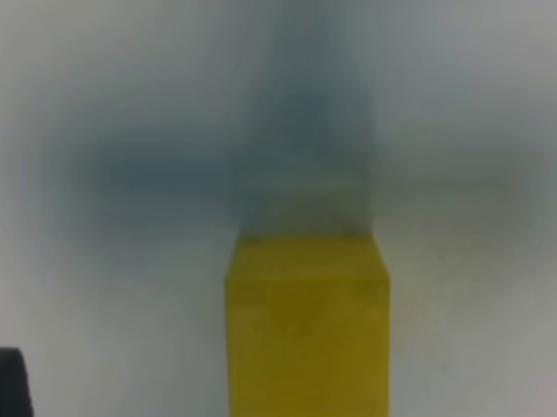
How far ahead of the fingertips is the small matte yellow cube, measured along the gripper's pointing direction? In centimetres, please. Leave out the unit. 5
